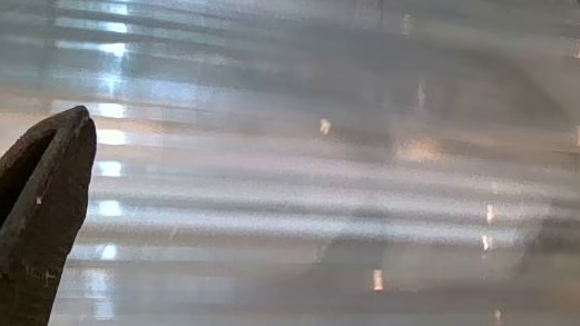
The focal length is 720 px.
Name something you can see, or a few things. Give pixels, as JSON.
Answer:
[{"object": "ribbed drawer floor", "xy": [311, 224]}]

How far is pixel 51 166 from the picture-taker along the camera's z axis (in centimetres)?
10.3

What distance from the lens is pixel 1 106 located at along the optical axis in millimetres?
323

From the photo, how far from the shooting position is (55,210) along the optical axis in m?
0.103

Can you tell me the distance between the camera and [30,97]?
0.323 metres
